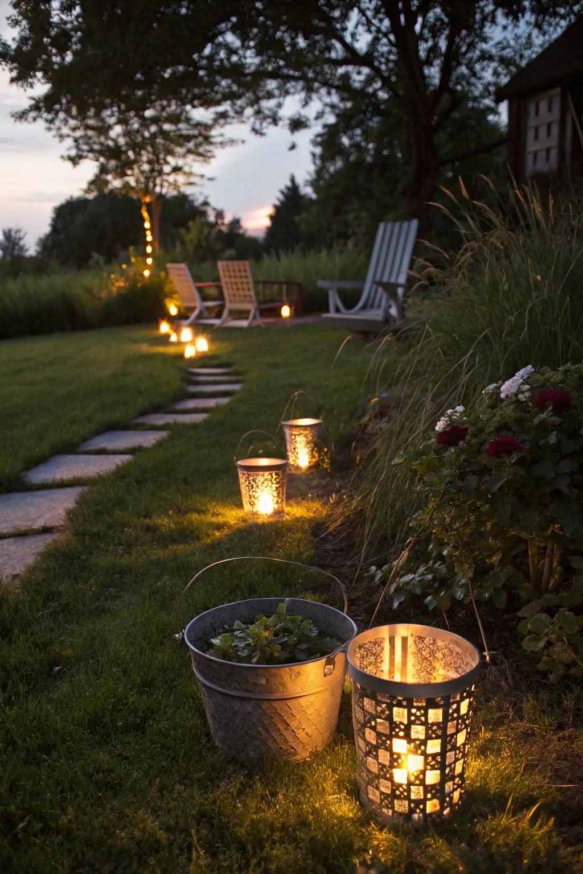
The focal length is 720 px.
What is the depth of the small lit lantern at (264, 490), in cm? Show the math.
Edge pixels: (262, 457), (262, 516)
Physical size ≈ 23.6 cm
Apparent size = 516 - 457 = 59 px
Depth = focal length * physical size / apparent size = 720 * 23.6 / 59 = 288.0 cm
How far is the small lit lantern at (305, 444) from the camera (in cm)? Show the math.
Edge pixels: (302, 418), (302, 471)
Physical size ≈ 26.2 cm
Apparent size = 471 - 418 = 53 px
Depth = focal length * physical size / apparent size = 720 * 26.2 / 53 = 355.9 cm
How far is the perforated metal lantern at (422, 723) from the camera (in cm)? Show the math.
Edge pixels: (413, 623), (413, 821)
Physical size ≈ 36.0 cm
Apparent size = 821 - 623 = 198 px
Depth = focal length * physical size / apparent size = 720 * 36.0 / 198 = 130.9 cm
